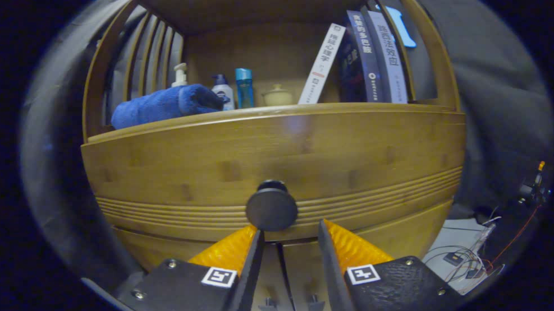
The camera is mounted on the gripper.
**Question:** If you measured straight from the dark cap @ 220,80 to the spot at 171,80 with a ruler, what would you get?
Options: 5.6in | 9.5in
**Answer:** 5.6in

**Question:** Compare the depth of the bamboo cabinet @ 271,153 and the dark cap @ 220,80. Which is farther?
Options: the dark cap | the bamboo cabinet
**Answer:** the dark cap

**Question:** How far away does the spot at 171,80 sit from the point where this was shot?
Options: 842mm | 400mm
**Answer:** 400mm

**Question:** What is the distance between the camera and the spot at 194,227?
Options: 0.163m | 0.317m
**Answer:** 0.163m

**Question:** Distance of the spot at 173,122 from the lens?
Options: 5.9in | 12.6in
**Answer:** 5.9in

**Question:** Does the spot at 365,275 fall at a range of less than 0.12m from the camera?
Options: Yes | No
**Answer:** Yes

